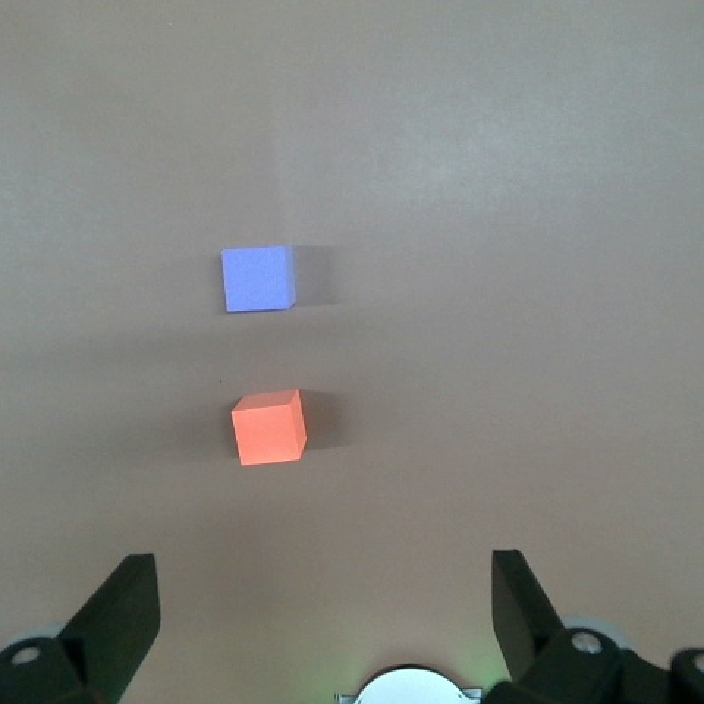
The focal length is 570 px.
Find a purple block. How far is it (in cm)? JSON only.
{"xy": [257, 280], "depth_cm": 54.7}
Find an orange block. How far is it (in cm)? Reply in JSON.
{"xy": [269, 427], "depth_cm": 57.5}
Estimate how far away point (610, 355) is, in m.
0.611
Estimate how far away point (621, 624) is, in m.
0.686
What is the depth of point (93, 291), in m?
0.617
